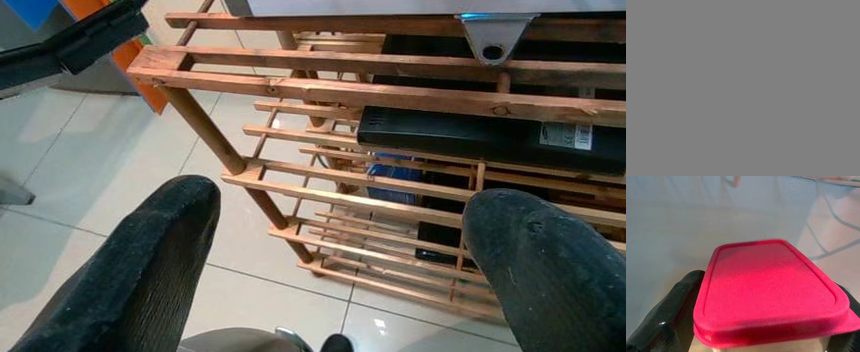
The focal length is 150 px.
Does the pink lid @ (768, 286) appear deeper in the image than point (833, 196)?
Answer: no
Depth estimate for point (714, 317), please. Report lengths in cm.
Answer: 5.5 cm
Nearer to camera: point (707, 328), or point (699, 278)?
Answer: point (707, 328)
